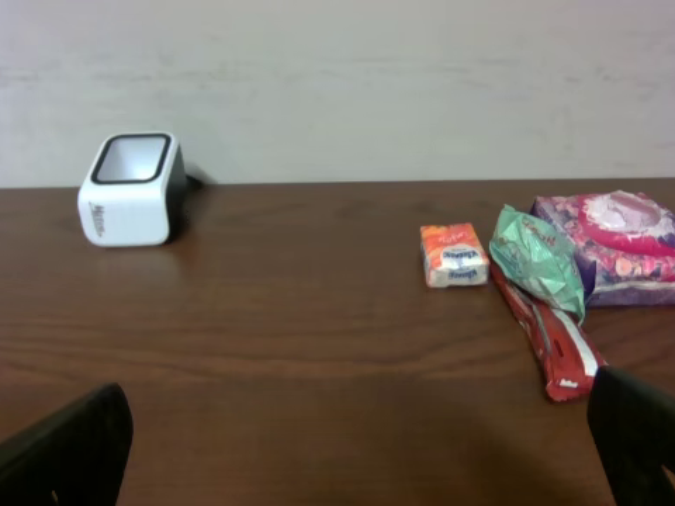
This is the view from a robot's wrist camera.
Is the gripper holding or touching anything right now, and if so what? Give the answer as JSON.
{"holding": null, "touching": null}
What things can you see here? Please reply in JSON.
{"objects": ["white box-shaped device with a dark-rimmed square top", "small orange and white packet", "green crinkly wrapper", "red wrapper", "purple and pink floral packet", "brown table", "pale wall", "black gripper fingers"]}
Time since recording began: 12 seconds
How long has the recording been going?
The recording has been going for 12 seconds.
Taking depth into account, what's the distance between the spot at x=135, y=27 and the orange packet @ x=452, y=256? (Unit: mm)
Roughly 440 mm.
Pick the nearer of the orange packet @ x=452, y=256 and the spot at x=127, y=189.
The orange packet @ x=452, y=256.
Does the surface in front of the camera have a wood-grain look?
Yes, it does.
